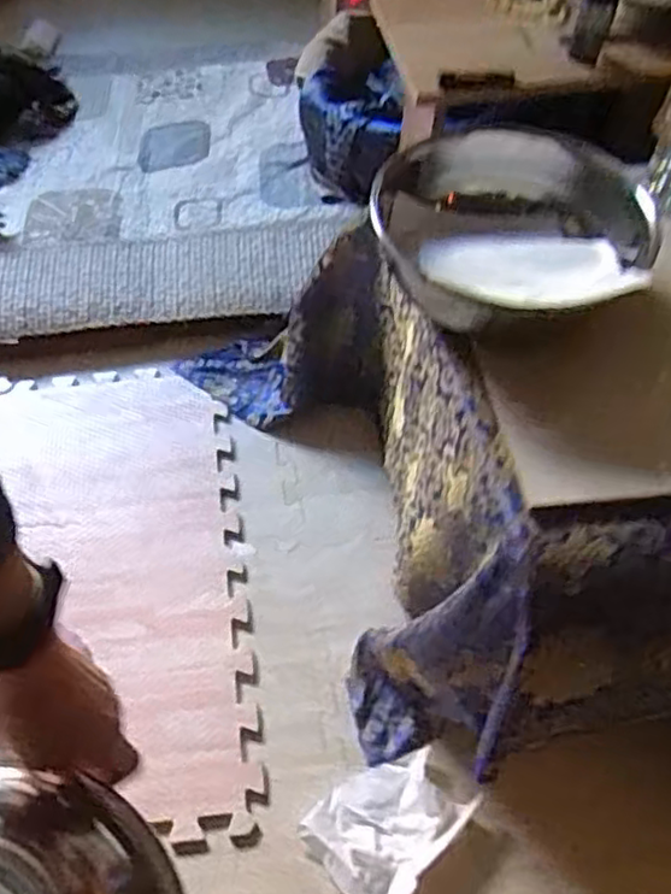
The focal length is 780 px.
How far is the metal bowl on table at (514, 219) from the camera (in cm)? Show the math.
Edge pixels: (369, 223), (660, 223)
Actual span ≈ 26.7 cm
Span in the image = 660 − 369 = 291 px
Distance from the camera = focal length × actual span ÷ span in the image = 780 × 26.7 ÷ 291 = 71.6 cm
